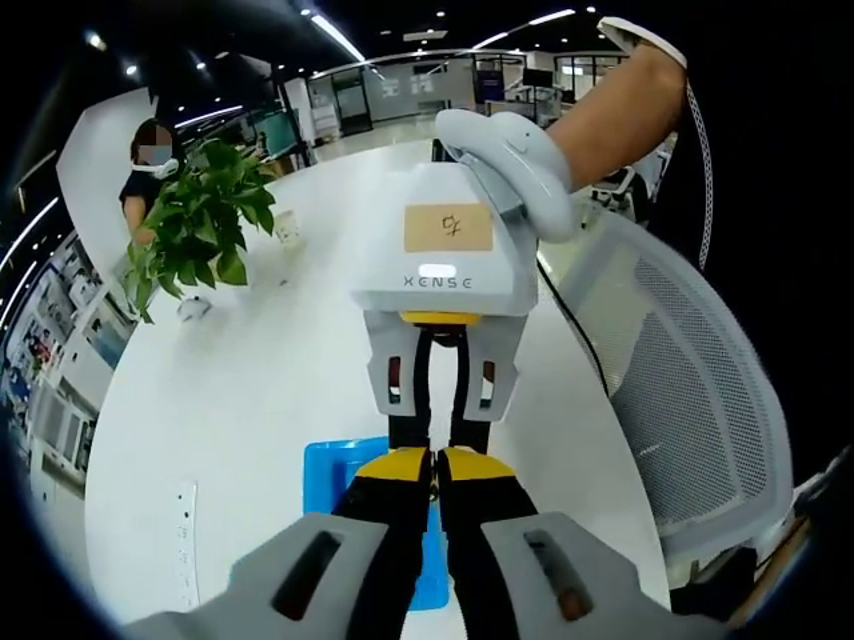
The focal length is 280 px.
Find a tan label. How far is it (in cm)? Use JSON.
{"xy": [434, 227], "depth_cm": 8.0}
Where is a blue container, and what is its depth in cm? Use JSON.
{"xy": [334, 463], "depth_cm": 26.8}
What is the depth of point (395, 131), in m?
4.470
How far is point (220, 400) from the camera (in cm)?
34.5
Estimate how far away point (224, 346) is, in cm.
42.7
